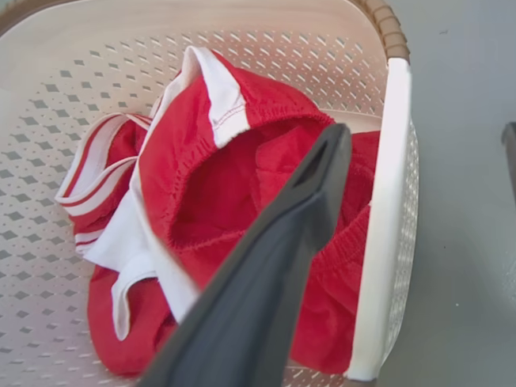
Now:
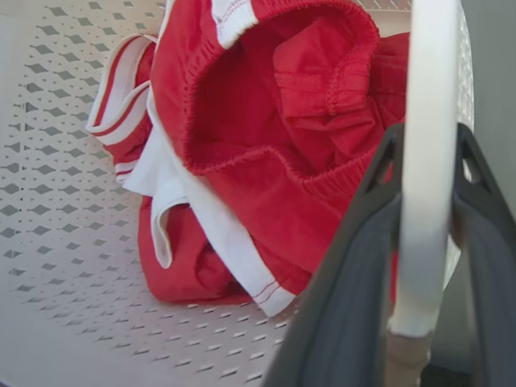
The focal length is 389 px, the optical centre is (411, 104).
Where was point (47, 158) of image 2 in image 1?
[13, 224]
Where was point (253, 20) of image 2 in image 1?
[246, 126]
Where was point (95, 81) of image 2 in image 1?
[70, 153]
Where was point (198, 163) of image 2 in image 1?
[178, 243]
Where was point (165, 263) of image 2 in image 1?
[121, 335]
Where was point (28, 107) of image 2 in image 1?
[5, 173]
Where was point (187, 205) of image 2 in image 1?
[154, 279]
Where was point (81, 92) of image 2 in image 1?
[55, 162]
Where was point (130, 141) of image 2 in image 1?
[97, 213]
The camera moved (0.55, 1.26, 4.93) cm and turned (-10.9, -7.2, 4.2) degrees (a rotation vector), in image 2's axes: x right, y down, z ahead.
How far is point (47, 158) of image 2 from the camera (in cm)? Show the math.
In image 1: (13, 224)
Lens distortion: too large to triangulate
Estimated depth ≈ 23.2 cm
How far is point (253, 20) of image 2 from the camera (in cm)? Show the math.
In image 1: (246, 126)
Lens distortion: small
With the camera's turn undone = (246, 126) rotated by (10.9, 7.2, -4.2) degrees = (300, 62)
Shift in x = 300 - 253 = 47 px
Pixels from centre = 300 - 411 = -111 px
Depth = (focal length * move right - pixels from centre * move ahead) / shift = (389 * 0.55 - (-111) * 4.93) / 47 = (213.95 - (-547.23)) / 47 = 761.18 / 47 = 16.2 cm
